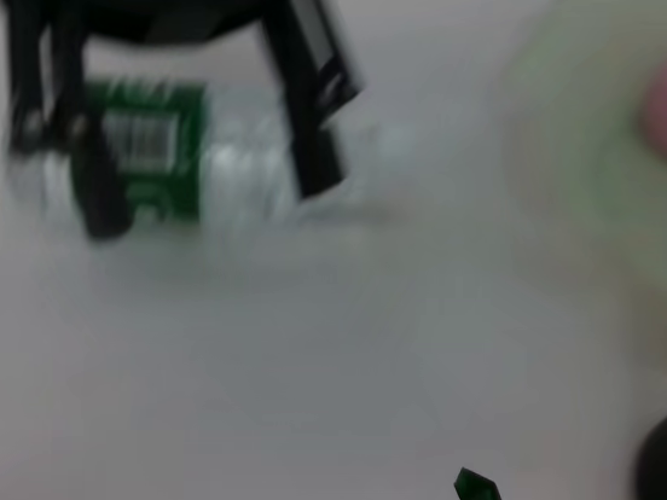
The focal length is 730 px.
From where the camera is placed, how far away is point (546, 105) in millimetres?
405

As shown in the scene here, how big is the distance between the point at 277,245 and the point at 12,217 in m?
0.121

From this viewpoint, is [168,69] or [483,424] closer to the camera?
[483,424]

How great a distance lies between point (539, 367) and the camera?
327 mm

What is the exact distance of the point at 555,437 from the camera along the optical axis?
310 millimetres

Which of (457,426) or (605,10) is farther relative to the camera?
(605,10)

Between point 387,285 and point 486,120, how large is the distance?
0.120 metres

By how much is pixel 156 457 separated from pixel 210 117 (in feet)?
0.457

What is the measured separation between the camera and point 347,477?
0.294 meters

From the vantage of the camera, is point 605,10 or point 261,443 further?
point 605,10

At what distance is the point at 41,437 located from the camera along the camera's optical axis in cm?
29.1

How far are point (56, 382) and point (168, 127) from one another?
0.114 meters

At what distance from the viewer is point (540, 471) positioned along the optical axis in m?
0.302

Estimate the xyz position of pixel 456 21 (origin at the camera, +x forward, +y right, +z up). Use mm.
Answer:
(437, 73, 136)

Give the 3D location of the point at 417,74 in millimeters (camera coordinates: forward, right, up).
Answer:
(413, 47, 99)

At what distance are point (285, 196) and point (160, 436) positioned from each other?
123mm

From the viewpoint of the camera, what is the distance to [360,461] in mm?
298

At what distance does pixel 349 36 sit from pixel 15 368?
9.92 inches

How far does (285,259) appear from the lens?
0.345 m

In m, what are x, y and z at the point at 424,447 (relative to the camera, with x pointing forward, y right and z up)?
(0.303, 0.038, -0.082)

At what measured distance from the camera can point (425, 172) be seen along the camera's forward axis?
0.378 meters
